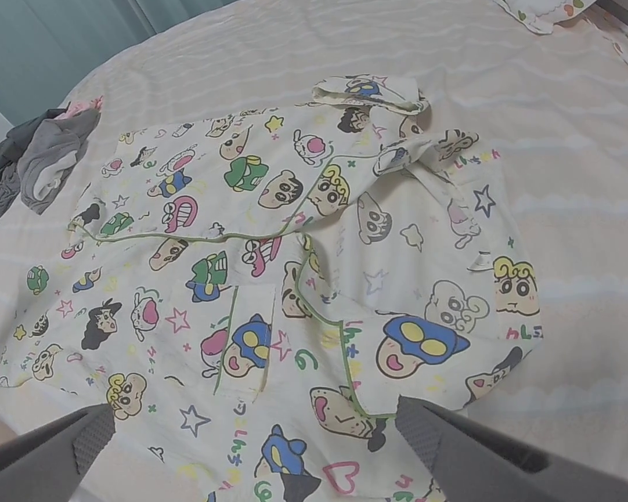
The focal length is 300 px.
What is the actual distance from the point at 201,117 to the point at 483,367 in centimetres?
48.7

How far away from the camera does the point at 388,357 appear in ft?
0.60

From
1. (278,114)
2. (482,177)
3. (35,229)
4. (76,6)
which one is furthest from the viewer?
(76,6)

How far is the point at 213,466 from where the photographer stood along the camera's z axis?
0.17 m

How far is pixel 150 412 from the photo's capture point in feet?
0.67

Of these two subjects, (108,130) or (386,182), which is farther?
(108,130)

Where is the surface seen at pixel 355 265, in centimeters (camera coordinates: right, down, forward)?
(3.1, 1.1, 22.9)

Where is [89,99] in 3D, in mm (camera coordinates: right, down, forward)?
(-772, -559, 807)

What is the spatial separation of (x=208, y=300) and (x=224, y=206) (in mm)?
110

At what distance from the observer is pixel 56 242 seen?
0.37 m

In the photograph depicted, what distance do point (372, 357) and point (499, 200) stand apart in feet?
0.54

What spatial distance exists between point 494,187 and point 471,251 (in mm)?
67

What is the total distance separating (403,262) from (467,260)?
0.156 feet

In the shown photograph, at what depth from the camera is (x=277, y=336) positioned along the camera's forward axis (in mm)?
217

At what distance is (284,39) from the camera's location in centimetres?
55.5

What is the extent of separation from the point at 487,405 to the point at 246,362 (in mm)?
169

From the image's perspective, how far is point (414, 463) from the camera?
15.4 centimetres

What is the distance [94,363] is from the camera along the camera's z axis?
23.4 centimetres

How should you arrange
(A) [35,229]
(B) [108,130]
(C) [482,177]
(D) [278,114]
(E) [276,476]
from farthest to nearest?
(B) [108,130] > (A) [35,229] > (D) [278,114] > (C) [482,177] > (E) [276,476]

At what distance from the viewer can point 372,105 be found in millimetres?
318

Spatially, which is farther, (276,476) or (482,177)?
(482,177)

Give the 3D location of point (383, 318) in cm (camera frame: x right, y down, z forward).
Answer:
(4.5, 4.3, 19.2)

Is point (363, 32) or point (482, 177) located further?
point (363, 32)
